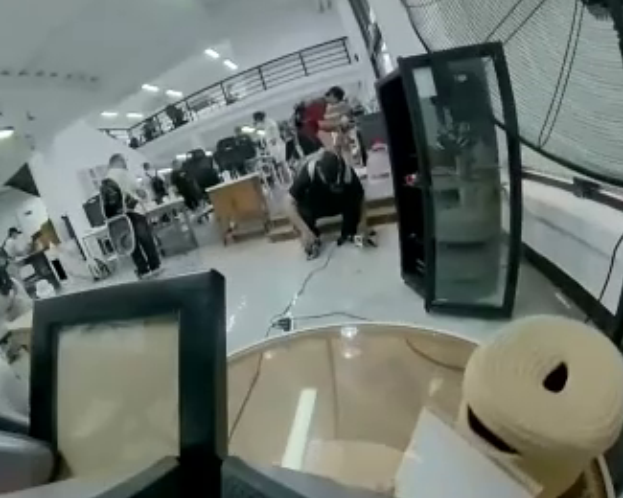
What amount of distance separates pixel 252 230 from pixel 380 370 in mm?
3268

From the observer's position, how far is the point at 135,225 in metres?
3.060

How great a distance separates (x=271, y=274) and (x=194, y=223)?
2.372 m

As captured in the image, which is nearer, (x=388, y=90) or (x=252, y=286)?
(x=388, y=90)

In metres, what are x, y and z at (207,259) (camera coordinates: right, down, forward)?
(-1.177, 0.094, 3.253)

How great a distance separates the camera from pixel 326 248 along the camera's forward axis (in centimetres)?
269.5

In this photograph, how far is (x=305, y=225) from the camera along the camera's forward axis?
2556mm

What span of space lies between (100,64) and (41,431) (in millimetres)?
4514

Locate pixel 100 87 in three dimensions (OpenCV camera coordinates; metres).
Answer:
(-2.729, -2.543, 3.348)

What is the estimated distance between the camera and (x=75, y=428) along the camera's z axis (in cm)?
8.4

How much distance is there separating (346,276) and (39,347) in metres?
1.970

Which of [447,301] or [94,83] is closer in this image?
[447,301]

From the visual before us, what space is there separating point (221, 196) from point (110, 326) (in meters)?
3.584

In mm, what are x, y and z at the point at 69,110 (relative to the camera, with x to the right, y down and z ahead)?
(-3302, -2346, 3310)

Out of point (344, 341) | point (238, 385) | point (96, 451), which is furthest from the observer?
point (344, 341)

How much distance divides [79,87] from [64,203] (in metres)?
2.025

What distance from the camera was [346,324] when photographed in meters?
0.572

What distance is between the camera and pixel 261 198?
11.533 ft

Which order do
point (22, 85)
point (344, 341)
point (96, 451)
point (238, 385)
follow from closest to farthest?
point (96, 451) < point (238, 385) < point (344, 341) < point (22, 85)

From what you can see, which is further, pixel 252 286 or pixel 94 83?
pixel 94 83

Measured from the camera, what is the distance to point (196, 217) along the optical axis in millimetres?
4131

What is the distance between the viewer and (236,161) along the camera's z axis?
4.329 meters

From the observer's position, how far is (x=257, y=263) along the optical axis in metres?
2.687
